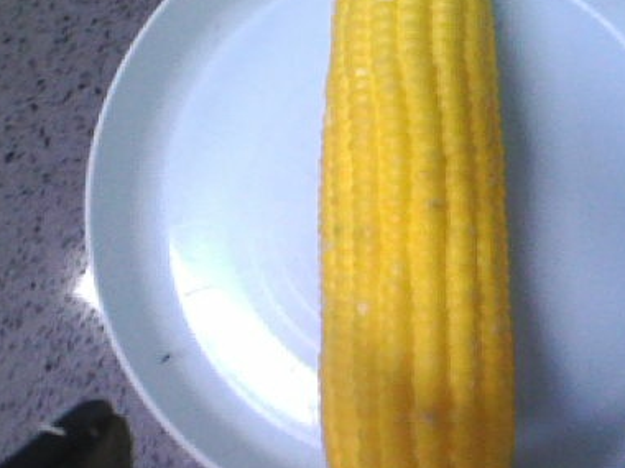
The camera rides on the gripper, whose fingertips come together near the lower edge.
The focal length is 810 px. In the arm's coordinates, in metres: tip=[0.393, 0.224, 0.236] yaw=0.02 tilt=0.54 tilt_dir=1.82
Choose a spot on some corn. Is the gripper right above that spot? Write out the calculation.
Corn: at (418, 375)
Where the gripper would land: (436, 420)
Gap right in the image ≈ -0.004 m
Gap up in the image ≈ 0.010 m
Image right, in the arm's axes = (cos(yaw), sin(yaw)) = (cos(0.02), sin(0.02)) = (1.000, 0.020)
Image up, in the arm's axes = (-sin(yaw), cos(yaw)) = (-0.020, 1.000)
Move = gap right × image right + gap up × image up = -0.004 × (1.000, 0.020) + 0.010 × (-0.020, 1.000) = (-0.004, 0.010) m
Goal = tip + move = (0.393, 0.224) + (-0.004, 0.010) = (0.389, 0.234) m
Distance to move = √((-0.004)² + 0.010²) = 0.011 m
Lined up (within 0.02 m)? 0.011 < 0.02, so yes
